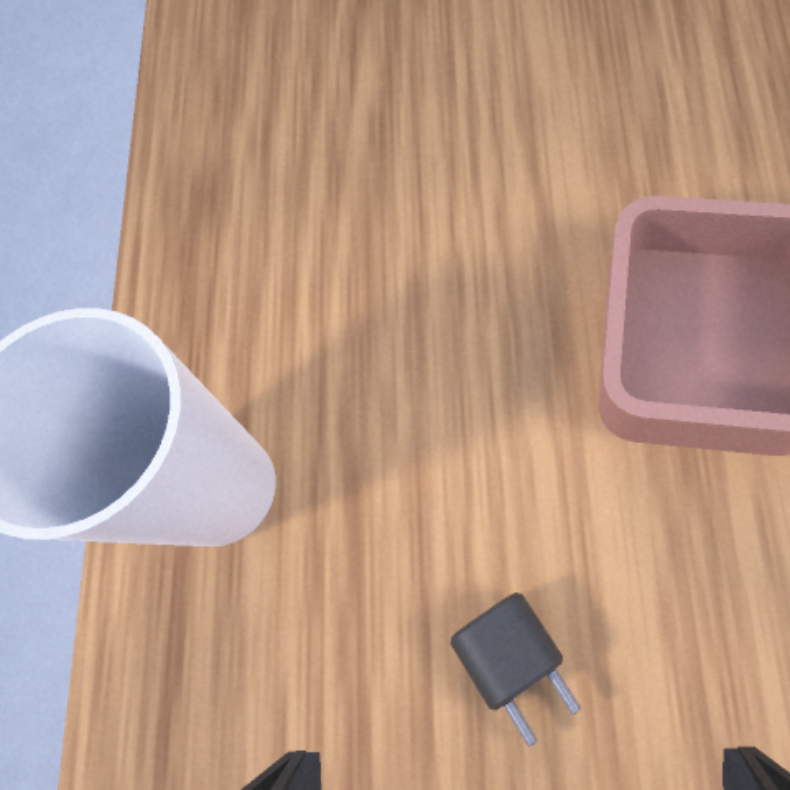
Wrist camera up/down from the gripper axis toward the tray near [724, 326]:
Up.
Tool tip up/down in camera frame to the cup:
Up.
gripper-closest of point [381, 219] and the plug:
The plug.
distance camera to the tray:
31.5 cm.
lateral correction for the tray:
Right.
